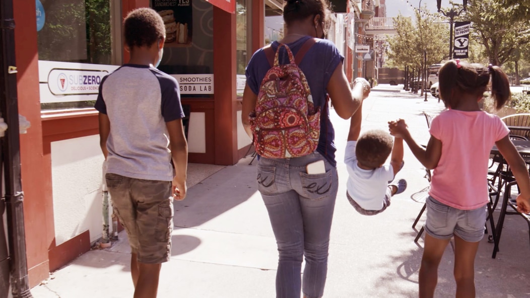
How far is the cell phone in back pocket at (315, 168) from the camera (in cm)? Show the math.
Edges: (306, 167), (325, 167)
Actual span ≈ 9.6 cm
Apparent span = 325 - 306 = 19 px
Focal length ≈ 490 px
Distance = focal length * actual span / apparent span = 490 * 9.6 / 19 = 247.6 cm
